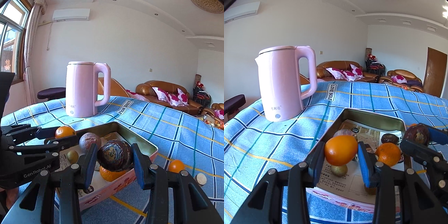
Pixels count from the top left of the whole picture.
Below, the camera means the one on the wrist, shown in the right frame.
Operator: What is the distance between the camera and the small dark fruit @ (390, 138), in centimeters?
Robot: 18.7
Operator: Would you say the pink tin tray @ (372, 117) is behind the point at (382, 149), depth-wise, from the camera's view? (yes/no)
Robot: yes
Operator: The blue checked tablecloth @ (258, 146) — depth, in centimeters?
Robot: 18.7
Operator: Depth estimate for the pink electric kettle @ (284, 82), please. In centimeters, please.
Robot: 26.0
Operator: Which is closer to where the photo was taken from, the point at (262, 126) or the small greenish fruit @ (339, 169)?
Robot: small greenish fruit @ (339, 169)
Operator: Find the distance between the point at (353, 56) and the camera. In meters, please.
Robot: 3.380
